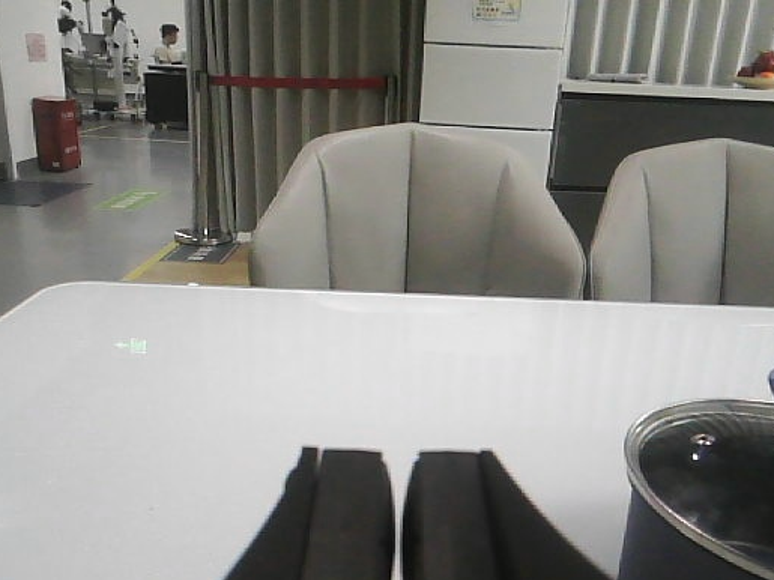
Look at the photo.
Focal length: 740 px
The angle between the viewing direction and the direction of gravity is 73 deg.
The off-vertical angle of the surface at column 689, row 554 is 5 deg.
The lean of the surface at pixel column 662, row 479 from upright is 81 deg.
